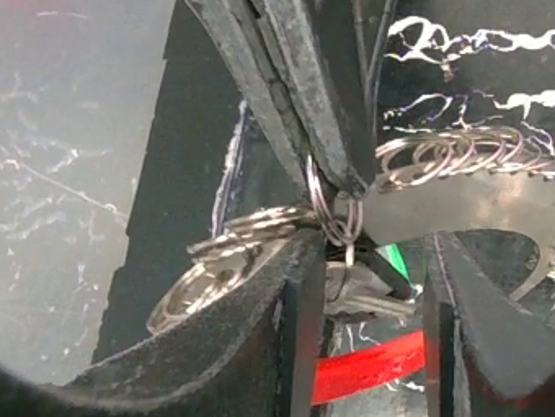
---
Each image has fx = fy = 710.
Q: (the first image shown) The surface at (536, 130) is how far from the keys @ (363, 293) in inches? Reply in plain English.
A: That's roughly 8.0 inches.
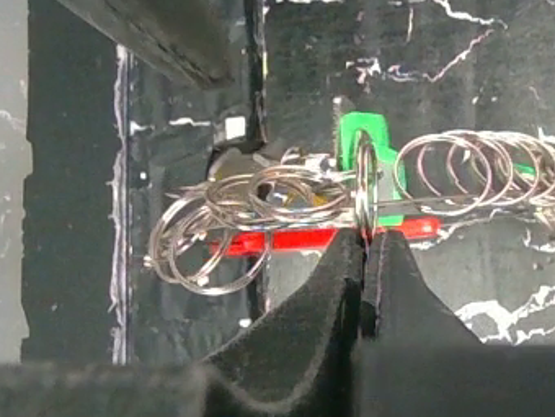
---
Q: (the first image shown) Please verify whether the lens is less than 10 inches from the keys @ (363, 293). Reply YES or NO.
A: YES
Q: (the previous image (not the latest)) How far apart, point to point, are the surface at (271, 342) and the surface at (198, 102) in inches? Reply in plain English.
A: Approximately 12.6 inches.
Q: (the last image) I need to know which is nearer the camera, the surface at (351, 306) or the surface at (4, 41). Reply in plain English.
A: I'd say the surface at (351, 306).
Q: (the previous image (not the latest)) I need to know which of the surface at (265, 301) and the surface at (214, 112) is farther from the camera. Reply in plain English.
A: I think the surface at (214, 112).
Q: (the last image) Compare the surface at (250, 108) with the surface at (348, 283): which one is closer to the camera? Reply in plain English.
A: The surface at (348, 283), I think.
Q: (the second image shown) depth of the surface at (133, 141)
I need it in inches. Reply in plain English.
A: 14.5 inches or so.
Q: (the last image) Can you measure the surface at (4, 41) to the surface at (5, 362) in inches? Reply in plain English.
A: I'd say 6.5 inches.
